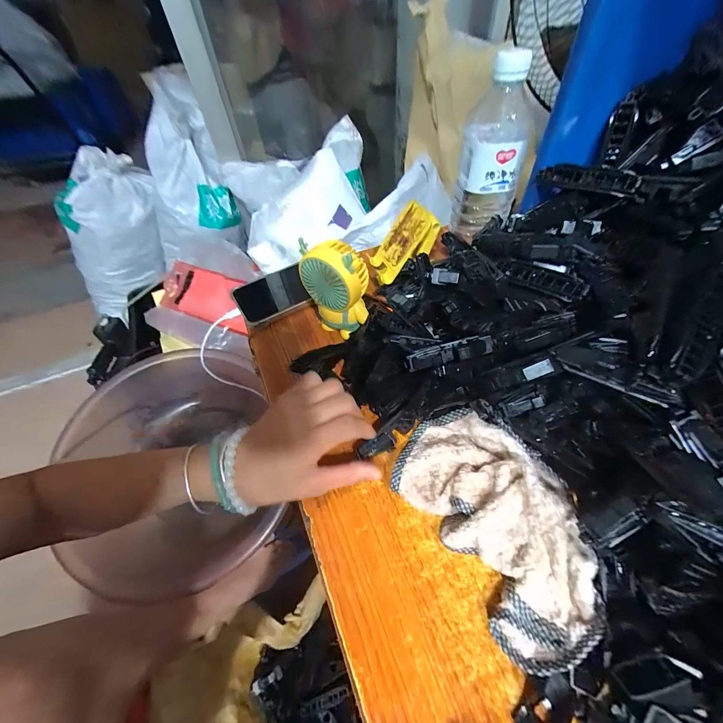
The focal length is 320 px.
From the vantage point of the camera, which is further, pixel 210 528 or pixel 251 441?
pixel 210 528

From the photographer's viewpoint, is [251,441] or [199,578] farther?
[199,578]

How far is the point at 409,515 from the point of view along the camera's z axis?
25.4 cm

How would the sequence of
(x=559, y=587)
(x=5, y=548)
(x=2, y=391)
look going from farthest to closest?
(x=2, y=391)
(x=5, y=548)
(x=559, y=587)

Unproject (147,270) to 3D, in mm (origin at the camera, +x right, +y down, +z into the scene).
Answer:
(-699, -297, 1052)

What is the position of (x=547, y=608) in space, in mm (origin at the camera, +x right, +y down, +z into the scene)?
(118, 157, 205)

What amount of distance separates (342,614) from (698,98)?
48.3cm

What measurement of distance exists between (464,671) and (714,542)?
155 mm

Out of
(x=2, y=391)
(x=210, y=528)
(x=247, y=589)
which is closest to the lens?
(x=247, y=589)

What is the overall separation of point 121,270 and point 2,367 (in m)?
0.756

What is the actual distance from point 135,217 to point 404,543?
117.2cm

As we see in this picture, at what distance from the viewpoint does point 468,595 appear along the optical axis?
0.725ft

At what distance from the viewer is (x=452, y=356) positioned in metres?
0.291

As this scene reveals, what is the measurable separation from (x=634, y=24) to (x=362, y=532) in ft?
1.450

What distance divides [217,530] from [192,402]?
240 millimetres

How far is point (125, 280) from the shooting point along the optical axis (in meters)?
1.059

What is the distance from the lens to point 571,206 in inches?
11.08

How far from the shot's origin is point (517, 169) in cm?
34.9

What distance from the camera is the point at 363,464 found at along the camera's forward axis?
0.255 metres

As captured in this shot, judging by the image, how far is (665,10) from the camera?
245mm

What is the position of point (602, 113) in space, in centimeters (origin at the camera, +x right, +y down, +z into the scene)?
(22.0, -22.6, 29.3)

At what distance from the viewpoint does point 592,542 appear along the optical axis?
190mm
